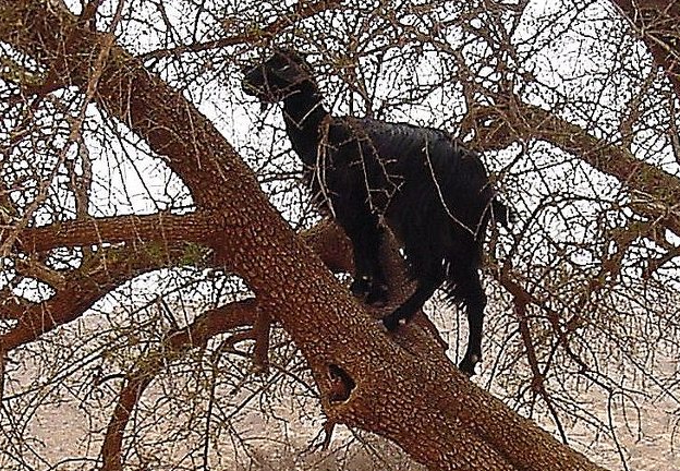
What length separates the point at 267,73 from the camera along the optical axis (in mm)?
3808

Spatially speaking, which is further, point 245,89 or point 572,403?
point 572,403

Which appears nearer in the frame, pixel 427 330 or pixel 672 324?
pixel 427 330

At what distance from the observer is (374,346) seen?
3692 millimetres

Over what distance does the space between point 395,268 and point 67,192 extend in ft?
4.25

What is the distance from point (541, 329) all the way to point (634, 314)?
1.45 ft

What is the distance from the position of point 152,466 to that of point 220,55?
79.8 inches

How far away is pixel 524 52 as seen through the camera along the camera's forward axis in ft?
11.8

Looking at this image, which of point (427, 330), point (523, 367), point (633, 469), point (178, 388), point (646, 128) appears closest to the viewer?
point (646, 128)

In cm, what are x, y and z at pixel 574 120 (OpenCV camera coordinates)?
(73, -36, 376)

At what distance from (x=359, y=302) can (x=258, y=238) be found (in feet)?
1.26

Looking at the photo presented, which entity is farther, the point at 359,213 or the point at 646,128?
the point at 359,213

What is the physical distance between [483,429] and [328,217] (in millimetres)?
1203

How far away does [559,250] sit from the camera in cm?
414

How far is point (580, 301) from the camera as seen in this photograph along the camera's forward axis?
4253 mm

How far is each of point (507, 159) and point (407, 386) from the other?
3.91ft

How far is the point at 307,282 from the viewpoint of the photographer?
3.74 m

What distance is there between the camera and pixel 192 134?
3589 mm

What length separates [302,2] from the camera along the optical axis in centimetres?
366

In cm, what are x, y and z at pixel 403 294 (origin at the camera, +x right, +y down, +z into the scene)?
(23, 21, 427)

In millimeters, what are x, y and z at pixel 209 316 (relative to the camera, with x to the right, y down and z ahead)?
(-473, 296, 4422)

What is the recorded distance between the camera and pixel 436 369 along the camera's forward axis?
3.77 m

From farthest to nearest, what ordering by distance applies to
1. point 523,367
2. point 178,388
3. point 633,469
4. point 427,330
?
point 633,469 > point 523,367 > point 178,388 > point 427,330
